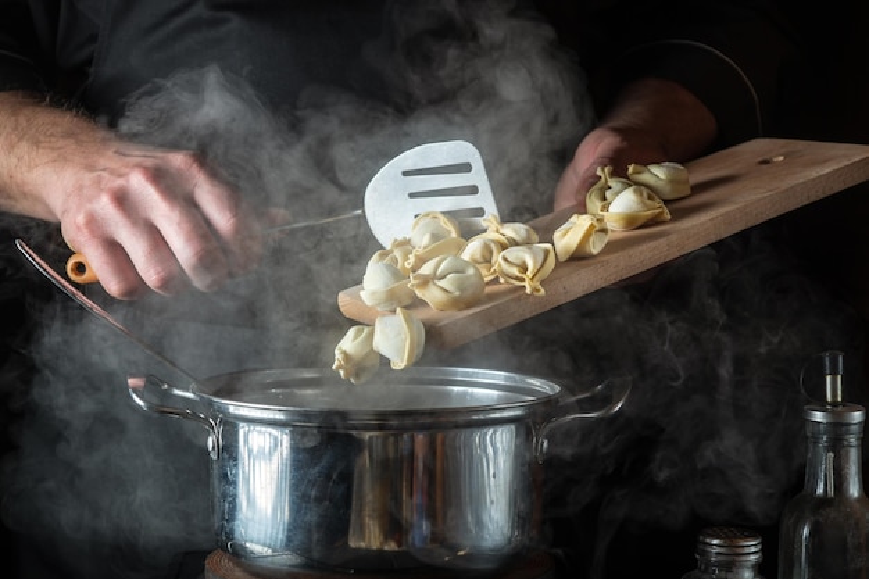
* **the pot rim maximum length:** 22 centimeters
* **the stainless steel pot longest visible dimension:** 25 centimeters
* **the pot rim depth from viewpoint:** 99 centimeters
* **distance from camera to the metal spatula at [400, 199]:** 113 centimeters
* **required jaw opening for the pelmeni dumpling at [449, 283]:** 4 centimeters
